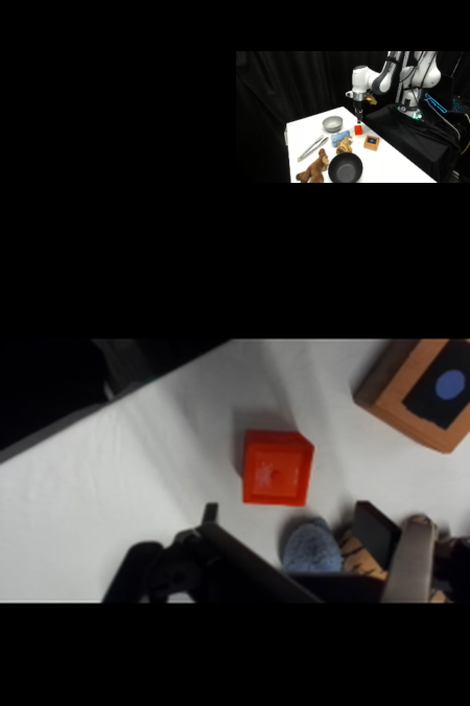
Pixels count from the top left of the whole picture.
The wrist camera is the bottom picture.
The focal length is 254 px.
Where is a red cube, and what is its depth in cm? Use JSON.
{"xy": [278, 467], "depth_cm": 21.6}
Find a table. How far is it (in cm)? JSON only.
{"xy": [127, 489], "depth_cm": 27.7}
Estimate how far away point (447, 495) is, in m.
0.274
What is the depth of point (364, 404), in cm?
22.9
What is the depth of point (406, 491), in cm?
27.3
